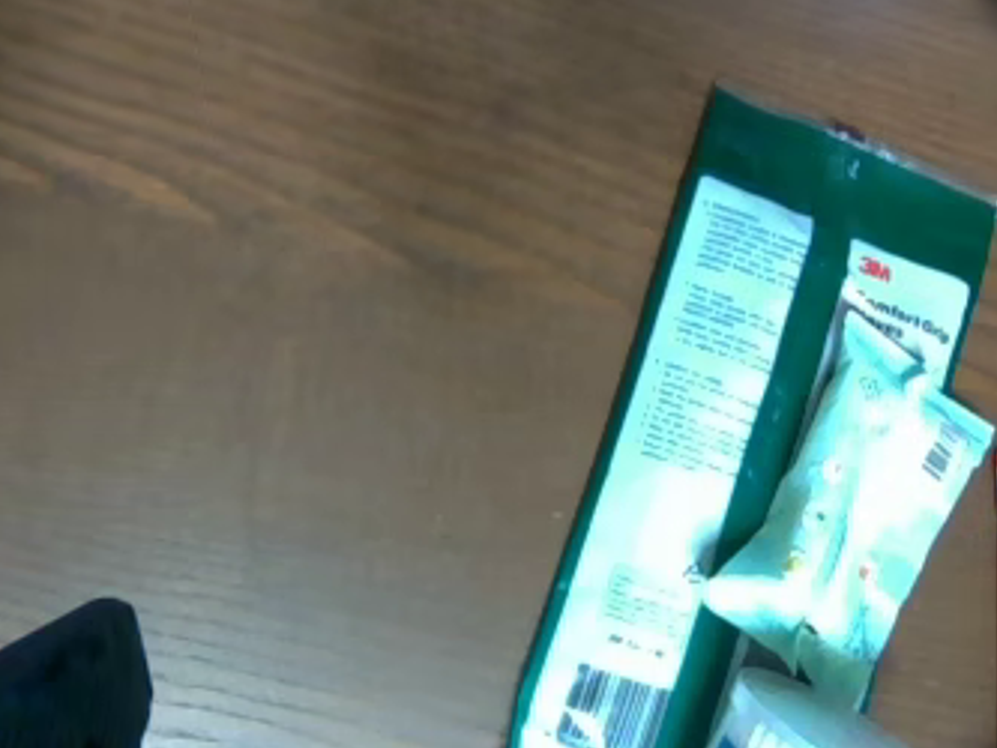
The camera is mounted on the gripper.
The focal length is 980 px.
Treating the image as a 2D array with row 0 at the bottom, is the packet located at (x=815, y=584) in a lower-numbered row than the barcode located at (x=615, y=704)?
no

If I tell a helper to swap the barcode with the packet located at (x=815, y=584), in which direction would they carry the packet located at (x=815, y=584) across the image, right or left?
left

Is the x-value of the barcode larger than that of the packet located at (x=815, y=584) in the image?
no

